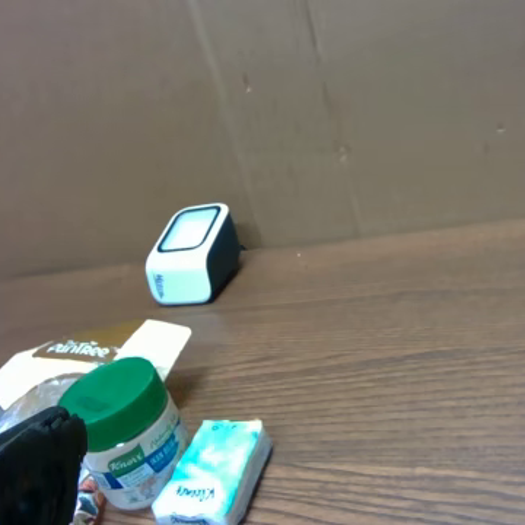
A robot computes the horizontal offset from the teal wipes pack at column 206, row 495 to the green lid in image pixels, with x increasing rightward. Is that offset positive or negative?
(A) positive
(B) negative
B
Which sideways error, left or right from the camera's view, does the green lid have when the gripper is the reference?
(A) left
(B) right
A
Trimming the image from the top edge downward, which of the teal wipes pack or the green lid stays visible longer?
(A) the teal wipes pack
(B) the green lid
A
